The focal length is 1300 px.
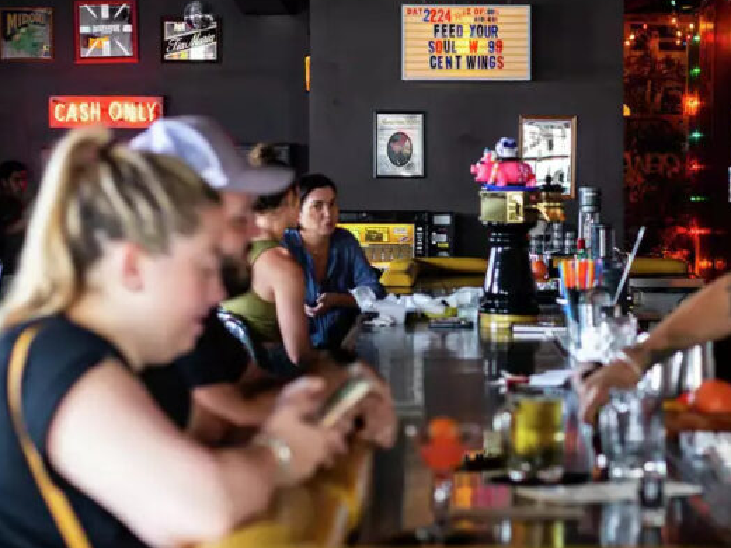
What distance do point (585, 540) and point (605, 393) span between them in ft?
2.24

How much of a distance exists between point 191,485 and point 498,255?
10.9ft

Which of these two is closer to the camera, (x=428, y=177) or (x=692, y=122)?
(x=428, y=177)

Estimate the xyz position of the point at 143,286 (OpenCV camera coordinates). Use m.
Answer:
(-0.28, 0.02, 1.67)

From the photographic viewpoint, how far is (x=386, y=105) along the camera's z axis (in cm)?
1120

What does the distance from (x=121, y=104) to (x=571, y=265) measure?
9.32 metres

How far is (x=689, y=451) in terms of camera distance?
2.26 m

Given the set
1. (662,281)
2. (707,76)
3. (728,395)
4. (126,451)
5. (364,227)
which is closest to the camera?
(126,451)

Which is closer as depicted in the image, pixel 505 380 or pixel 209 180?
pixel 209 180

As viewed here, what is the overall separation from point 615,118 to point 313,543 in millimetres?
10036

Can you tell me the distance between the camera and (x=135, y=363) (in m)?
1.72

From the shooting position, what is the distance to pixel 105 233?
1659 millimetres

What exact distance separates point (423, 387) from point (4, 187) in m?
9.90

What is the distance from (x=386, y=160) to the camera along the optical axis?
11.2 m

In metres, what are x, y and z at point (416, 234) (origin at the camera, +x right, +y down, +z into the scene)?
(0.42, -0.33, 10.88)

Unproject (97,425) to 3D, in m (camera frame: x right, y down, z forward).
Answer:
(-0.30, 0.17, 1.50)

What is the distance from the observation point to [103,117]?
1319 centimetres

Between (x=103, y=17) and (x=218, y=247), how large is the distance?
11.9m

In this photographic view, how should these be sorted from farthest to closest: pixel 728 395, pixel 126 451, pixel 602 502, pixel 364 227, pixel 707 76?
pixel 707 76
pixel 364 227
pixel 728 395
pixel 602 502
pixel 126 451

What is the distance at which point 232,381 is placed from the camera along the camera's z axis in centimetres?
324

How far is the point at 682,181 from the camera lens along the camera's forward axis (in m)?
14.7

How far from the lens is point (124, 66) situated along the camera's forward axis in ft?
43.4

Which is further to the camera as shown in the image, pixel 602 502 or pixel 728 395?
pixel 728 395
